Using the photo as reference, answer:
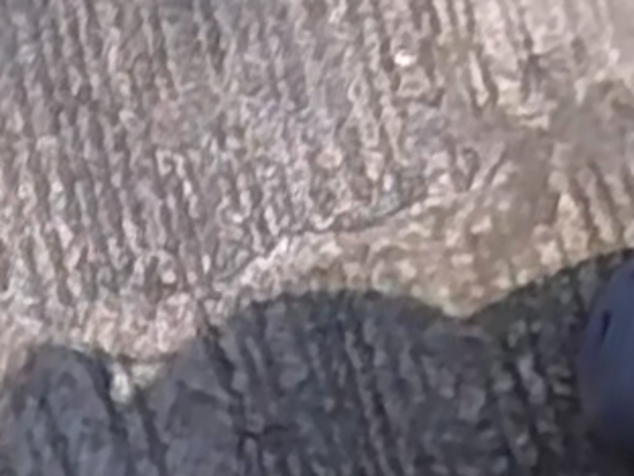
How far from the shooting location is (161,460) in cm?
72.9

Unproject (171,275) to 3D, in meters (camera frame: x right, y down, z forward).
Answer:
(-0.077, 0.020, 0.748)

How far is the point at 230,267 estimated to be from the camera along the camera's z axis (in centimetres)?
75.2

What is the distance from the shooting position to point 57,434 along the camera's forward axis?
731 millimetres

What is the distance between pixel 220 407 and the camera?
0.74 m

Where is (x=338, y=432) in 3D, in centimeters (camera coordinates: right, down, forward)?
(1.0, 9.9, 73.7)

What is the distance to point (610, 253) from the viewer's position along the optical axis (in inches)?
30.27

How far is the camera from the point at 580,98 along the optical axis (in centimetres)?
78.2

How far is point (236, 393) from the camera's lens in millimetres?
739

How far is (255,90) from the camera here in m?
0.77

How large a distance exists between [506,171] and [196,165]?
0.550 feet

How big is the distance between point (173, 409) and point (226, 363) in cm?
3.6

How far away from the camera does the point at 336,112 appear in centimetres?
77.3

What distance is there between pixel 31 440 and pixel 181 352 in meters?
0.09

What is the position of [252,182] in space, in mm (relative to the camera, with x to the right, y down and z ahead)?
(-35, -30, 763)
